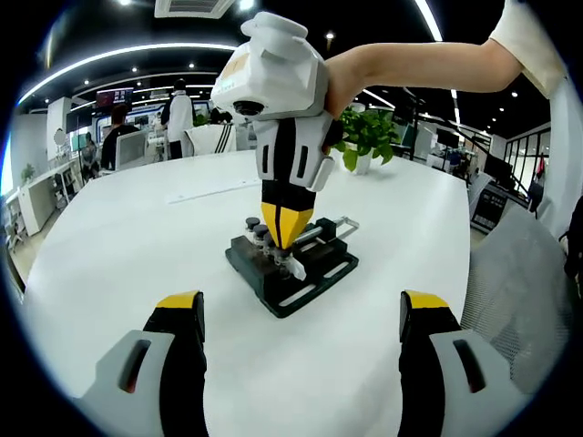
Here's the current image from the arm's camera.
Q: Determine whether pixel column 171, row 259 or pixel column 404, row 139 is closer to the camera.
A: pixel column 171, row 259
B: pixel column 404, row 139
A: A
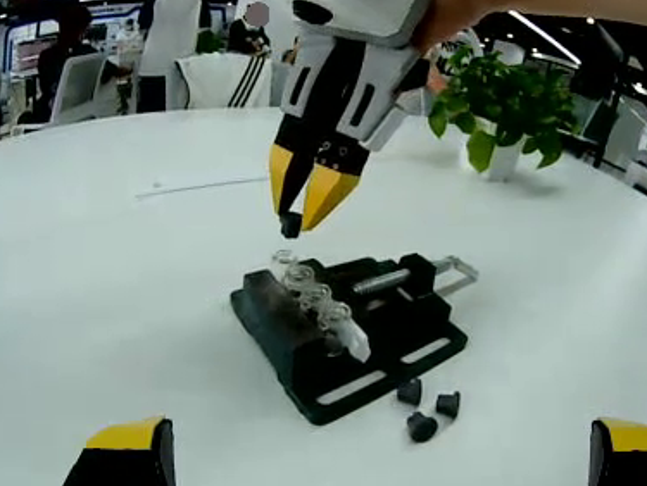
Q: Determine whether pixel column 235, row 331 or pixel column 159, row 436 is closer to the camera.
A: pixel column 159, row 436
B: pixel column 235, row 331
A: A
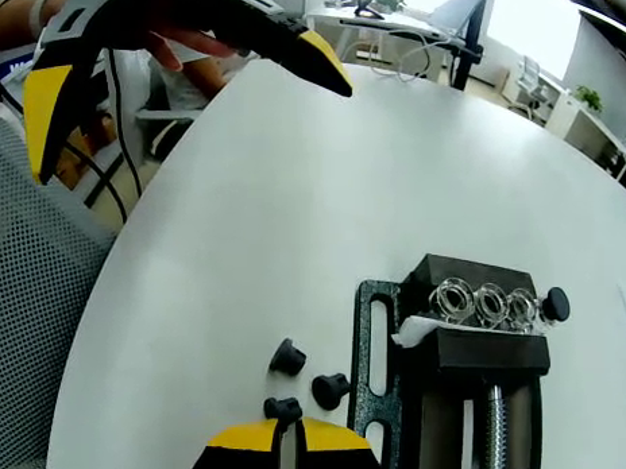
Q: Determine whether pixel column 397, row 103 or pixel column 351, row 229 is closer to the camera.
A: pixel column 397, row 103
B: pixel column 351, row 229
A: B
